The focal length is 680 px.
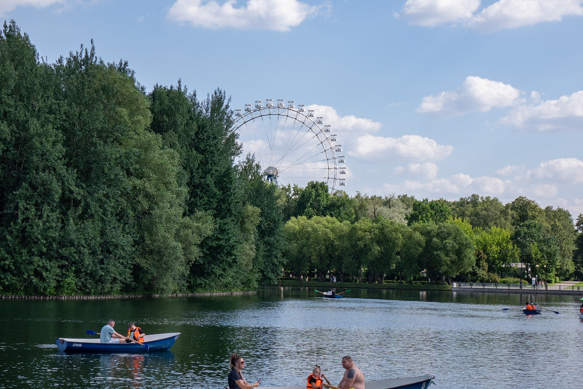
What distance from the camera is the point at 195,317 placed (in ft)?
168

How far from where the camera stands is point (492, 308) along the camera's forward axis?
246 ft

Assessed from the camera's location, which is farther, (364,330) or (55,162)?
(55,162)

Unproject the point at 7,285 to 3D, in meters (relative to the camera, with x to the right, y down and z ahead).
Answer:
(-25.15, 8.01, 58.82)

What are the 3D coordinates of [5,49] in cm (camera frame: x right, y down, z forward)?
(-2688, -1357, 6243)

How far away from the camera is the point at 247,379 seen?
26.1 m

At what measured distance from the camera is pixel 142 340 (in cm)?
3194

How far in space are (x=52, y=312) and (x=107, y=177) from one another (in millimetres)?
18622

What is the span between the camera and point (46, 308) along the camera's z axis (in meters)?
52.2

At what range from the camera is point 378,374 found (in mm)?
28141

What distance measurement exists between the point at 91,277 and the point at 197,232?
14.2m

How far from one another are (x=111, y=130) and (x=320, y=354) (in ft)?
131

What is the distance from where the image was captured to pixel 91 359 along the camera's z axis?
30037 millimetres

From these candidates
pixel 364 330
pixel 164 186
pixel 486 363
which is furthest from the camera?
pixel 164 186

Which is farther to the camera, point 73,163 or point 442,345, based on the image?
point 73,163

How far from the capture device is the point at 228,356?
3194 cm

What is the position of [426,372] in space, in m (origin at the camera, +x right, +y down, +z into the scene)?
(5.72, 7.60, 29.29)

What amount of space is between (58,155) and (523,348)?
41.4 meters

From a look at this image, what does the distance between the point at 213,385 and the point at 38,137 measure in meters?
41.1

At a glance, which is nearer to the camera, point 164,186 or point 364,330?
point 364,330

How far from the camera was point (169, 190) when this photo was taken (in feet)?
231

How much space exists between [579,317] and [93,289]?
45.7 meters

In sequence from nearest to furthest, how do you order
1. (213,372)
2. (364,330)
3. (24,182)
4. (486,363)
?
(213,372), (486,363), (364,330), (24,182)
